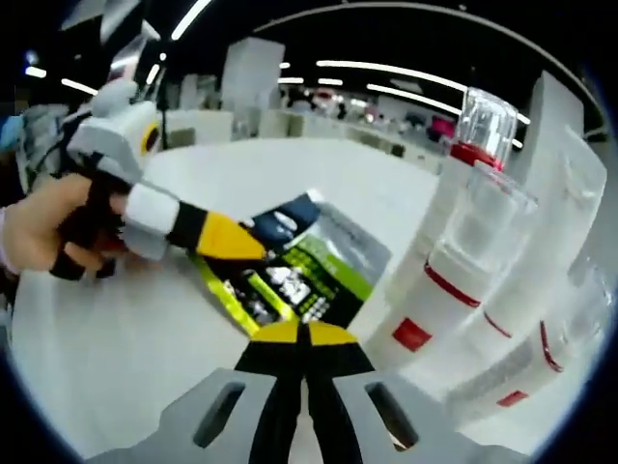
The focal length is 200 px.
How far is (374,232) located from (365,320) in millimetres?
125

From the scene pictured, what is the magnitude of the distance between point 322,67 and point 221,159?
15.788 feet

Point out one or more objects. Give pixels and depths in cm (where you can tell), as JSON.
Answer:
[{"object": "flat sachet", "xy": [290, 271], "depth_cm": 15.7}, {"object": "white table", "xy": [126, 329]}]

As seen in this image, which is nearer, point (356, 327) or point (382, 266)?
point (356, 327)

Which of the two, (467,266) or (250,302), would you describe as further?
(250,302)

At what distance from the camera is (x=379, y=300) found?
149mm

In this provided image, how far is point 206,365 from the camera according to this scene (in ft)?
0.288

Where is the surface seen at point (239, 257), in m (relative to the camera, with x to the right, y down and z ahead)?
(-0.043, 0.016, 0.126)

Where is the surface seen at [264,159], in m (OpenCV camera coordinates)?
(-0.090, -0.154, 0.410)

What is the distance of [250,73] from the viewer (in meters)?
3.001

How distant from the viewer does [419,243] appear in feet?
0.404

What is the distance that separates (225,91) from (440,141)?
14.356ft

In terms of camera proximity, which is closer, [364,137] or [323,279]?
[323,279]

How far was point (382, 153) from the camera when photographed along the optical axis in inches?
31.28

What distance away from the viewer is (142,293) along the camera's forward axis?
113 millimetres

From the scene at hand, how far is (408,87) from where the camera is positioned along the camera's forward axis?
124.93 inches

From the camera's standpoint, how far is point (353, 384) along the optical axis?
0.051 m

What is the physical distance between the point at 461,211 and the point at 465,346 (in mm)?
141
